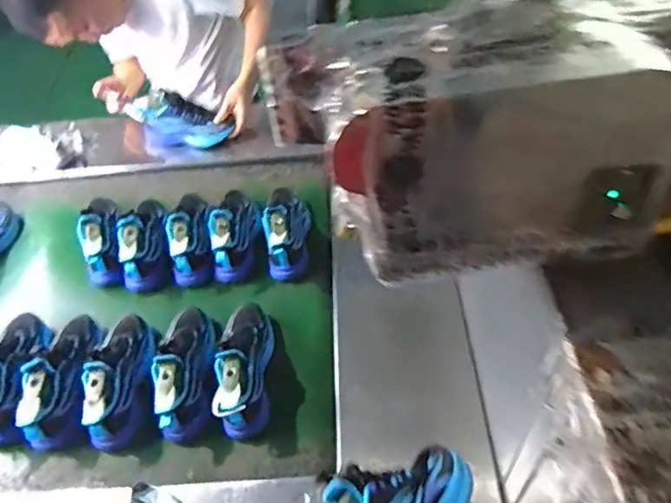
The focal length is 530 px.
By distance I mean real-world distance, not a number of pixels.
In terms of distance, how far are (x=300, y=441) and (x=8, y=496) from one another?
0.482m

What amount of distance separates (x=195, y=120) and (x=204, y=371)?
2.371 feet

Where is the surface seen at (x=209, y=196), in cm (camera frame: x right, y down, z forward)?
(-34.6, -15.1, 147.0)

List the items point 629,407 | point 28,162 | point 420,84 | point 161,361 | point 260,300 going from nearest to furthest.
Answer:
point 420,84 → point 629,407 → point 161,361 → point 260,300 → point 28,162

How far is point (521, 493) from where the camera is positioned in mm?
709

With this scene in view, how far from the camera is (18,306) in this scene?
121.8 centimetres

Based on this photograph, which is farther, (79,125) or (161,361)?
(79,125)

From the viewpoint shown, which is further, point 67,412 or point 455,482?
point 67,412

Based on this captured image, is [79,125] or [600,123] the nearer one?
[600,123]

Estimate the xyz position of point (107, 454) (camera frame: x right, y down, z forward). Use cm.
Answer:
(-38.1, 34.0, 90.9)

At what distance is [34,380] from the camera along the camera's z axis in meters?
0.895

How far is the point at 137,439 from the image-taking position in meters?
0.910

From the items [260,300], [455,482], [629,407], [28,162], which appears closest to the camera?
[629,407]

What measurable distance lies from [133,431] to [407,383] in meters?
0.489

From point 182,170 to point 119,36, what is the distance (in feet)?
1.776

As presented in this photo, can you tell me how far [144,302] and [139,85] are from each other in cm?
76.9

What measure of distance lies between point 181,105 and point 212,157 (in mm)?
154

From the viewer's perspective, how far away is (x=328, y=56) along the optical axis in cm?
42.9

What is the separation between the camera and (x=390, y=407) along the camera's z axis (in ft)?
3.285

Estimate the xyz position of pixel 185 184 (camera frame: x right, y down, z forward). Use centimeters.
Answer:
(-40.8, -18.2, 145.1)

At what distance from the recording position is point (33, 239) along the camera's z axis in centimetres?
129.5

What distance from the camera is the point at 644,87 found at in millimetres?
369

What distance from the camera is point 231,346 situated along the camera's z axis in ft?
2.947
